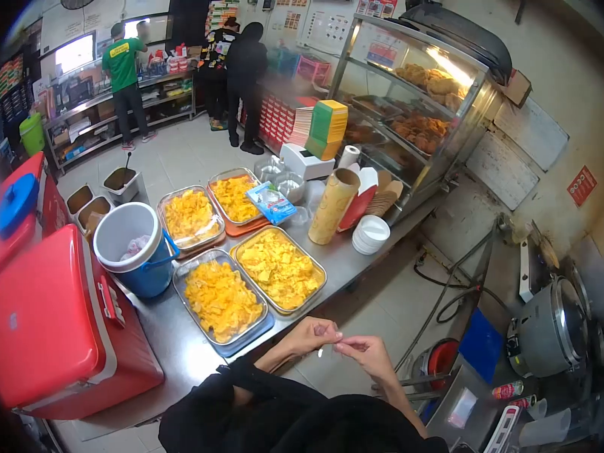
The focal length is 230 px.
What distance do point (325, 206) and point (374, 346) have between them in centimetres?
48.5

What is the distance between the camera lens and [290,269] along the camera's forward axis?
75.5 centimetres

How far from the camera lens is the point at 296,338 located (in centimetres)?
36.2

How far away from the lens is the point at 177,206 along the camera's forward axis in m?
0.820

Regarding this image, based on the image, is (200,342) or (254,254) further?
(254,254)

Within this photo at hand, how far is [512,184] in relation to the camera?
119.9cm

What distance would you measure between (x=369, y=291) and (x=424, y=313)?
50.3cm

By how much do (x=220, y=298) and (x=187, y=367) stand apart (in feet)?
0.785

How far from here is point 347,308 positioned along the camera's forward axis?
158.8cm

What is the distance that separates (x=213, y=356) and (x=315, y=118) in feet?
3.059

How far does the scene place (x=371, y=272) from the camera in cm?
167.0

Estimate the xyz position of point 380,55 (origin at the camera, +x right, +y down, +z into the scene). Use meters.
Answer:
(0.639, -1.463, 1.500)

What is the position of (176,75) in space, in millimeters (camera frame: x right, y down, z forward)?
(-1511, -1765, 2019)

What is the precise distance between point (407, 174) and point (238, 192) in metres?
0.749

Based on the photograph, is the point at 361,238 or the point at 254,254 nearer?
the point at 254,254

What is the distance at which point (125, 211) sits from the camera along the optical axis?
1.783 feet

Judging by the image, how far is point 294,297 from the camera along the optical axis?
715 millimetres

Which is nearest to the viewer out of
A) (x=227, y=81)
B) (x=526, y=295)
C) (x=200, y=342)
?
(x=200, y=342)

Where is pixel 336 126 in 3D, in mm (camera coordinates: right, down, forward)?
(139, -415, 897)

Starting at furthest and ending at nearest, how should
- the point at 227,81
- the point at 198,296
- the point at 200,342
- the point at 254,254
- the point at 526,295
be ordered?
the point at 227,81
the point at 526,295
the point at 254,254
the point at 198,296
the point at 200,342

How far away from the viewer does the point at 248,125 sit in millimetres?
2351

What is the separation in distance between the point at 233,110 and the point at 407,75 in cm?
201.6
